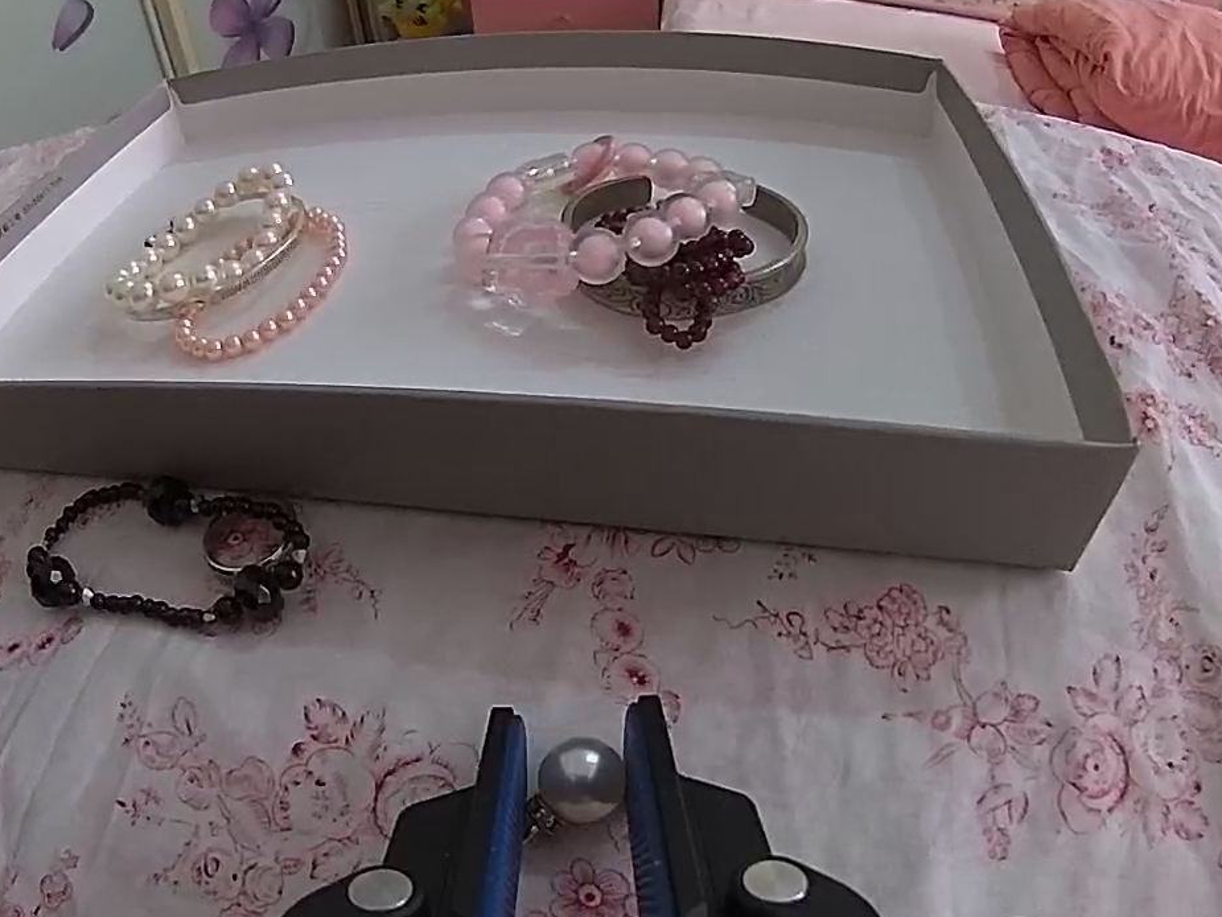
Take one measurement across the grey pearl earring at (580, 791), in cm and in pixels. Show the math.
Physical span ≈ 1.3 cm
Edges: (580, 737), (580, 825)
Span in pixels = 825 - 737 = 88 px
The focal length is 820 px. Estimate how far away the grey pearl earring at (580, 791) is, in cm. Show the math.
Distance from the camera = focal length * physical span / span in pixels = 820 * 1.3 / 88 = 12.1 cm
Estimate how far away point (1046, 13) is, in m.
0.900
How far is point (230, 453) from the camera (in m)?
0.156
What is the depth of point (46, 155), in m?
0.360
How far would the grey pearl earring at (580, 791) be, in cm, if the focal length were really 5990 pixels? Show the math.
Distance from the camera = focal length * physical span / span in pixels = 5990 * 1.3 / 88 = 88.5 cm
